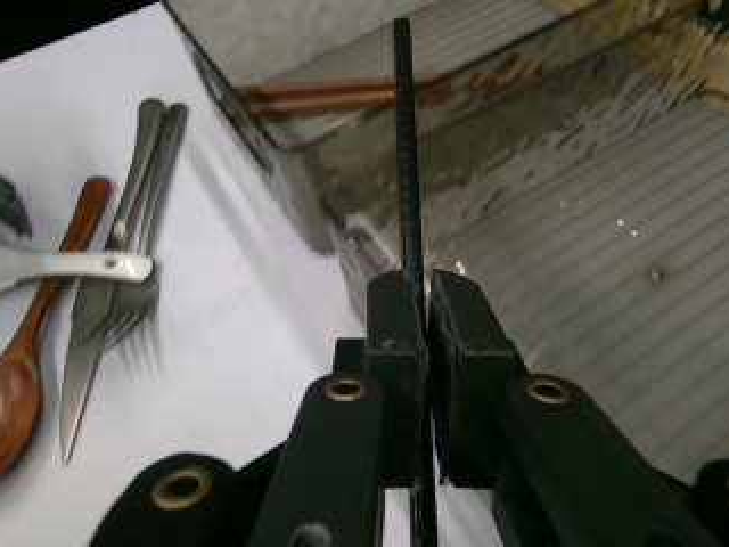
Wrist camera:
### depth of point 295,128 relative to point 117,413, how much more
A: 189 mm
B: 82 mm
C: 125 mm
B

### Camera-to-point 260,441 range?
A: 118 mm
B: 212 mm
B

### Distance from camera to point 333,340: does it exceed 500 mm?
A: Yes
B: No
B

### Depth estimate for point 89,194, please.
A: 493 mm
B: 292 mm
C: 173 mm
B

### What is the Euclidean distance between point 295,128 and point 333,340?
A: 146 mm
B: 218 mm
A

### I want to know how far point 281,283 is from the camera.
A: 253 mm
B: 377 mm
A

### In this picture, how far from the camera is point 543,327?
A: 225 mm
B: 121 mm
A

